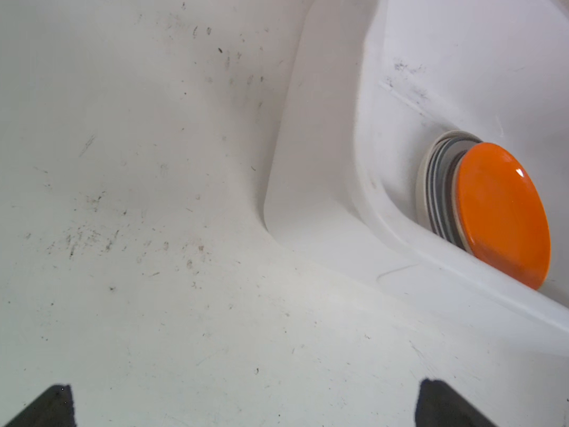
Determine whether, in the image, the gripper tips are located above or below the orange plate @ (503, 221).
In the image, the gripper tips are below the orange plate @ (503, 221).
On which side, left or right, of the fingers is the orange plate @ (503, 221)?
Right, judging by the image.
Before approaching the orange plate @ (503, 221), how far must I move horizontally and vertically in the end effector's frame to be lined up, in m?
Go 0.278 m to the right and 0.106 m down.
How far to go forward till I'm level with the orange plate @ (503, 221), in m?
About 0.274 m.
